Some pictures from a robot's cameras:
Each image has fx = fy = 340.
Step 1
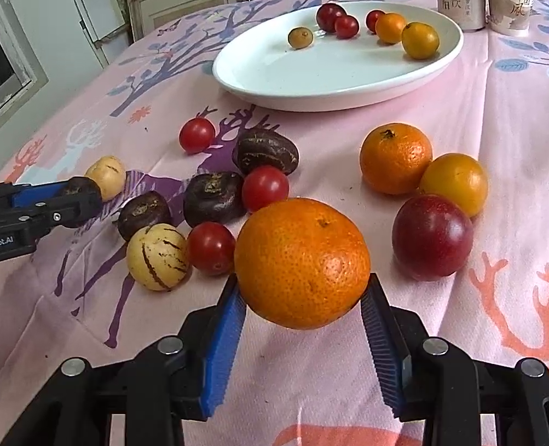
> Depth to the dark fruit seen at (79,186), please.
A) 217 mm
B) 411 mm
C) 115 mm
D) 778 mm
A
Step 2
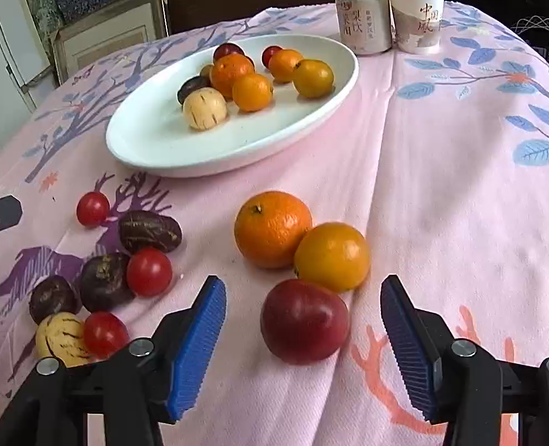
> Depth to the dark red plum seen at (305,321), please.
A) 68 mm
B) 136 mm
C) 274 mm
B
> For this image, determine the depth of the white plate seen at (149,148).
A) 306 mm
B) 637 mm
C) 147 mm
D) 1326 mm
A
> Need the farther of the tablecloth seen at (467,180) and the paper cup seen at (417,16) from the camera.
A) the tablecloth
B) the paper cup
B
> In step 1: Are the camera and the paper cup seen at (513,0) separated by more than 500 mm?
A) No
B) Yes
A
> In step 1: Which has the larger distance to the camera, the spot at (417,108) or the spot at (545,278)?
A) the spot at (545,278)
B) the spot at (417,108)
B
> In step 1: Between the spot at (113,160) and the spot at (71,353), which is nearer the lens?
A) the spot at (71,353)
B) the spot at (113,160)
A
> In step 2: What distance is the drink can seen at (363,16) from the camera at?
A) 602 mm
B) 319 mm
B
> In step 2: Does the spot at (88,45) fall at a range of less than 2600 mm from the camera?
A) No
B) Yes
B
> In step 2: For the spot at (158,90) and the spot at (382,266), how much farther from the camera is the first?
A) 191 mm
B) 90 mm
A
